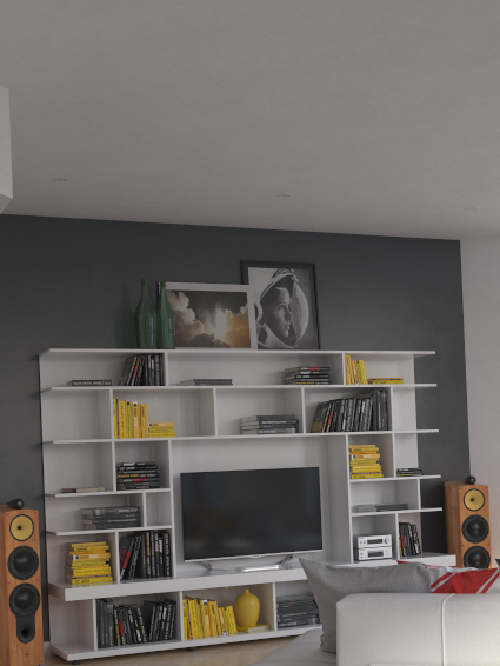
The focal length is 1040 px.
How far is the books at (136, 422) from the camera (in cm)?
717.5
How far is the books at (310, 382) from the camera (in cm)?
772.8
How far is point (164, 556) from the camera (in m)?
7.210
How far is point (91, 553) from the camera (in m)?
7.043
